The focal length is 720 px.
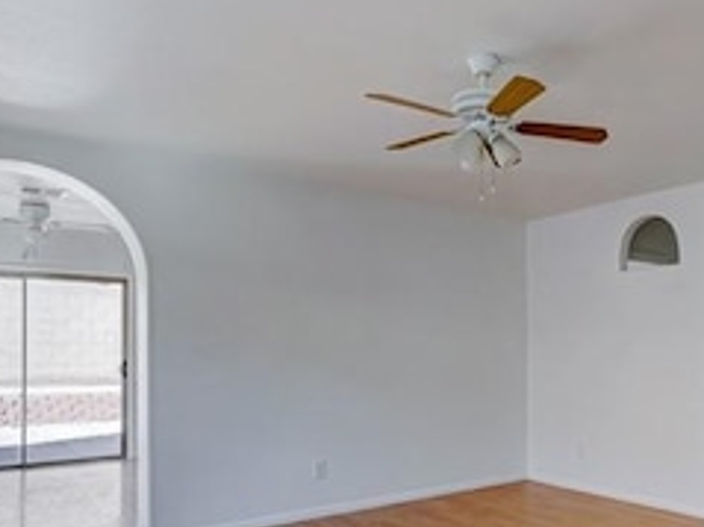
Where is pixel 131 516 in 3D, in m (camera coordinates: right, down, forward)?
(-1.60, 1.99, 5.87)

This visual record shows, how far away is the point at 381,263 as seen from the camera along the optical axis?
594cm

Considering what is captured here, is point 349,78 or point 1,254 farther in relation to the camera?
point 1,254

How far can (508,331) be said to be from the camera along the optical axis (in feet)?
21.5

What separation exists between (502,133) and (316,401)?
2957 mm

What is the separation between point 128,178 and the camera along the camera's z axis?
16.5 feet

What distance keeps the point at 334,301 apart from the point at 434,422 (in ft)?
4.52

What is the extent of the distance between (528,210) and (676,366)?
6.37 ft

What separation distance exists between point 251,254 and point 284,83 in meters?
1.97

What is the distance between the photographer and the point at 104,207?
5.03 metres

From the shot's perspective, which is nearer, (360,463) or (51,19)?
(51,19)

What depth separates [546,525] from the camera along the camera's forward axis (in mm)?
4778

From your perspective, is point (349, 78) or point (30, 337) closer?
point (349, 78)

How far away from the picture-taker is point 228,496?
5.10 metres

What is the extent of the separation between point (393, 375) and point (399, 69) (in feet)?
10.3

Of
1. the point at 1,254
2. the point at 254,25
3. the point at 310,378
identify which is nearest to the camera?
the point at 254,25

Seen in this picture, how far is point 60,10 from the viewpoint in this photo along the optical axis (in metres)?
3.07

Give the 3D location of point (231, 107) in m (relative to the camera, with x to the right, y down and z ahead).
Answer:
(-0.53, -0.75, 4.05)

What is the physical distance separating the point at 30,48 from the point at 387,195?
296cm

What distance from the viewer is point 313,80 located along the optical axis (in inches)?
140

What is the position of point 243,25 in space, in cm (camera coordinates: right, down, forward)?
(-35, -87, 303)

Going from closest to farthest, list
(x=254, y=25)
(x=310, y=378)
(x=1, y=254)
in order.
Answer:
(x=254, y=25) → (x=310, y=378) → (x=1, y=254)

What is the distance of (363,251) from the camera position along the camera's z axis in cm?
586
